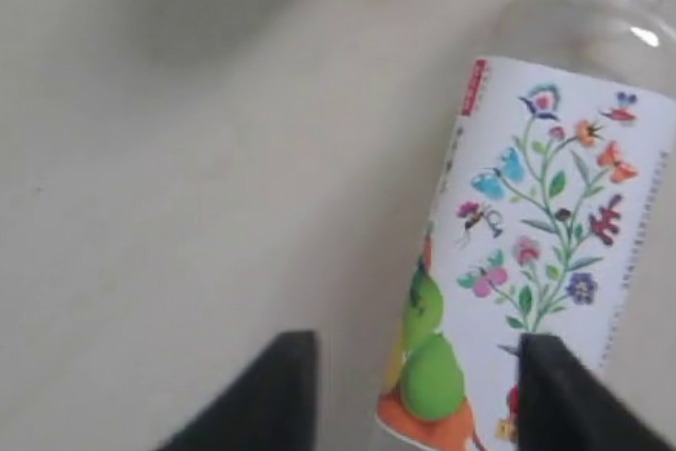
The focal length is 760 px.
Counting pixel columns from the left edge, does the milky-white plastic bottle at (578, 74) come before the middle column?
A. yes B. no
B.
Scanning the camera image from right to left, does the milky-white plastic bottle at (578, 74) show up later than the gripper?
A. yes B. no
B.
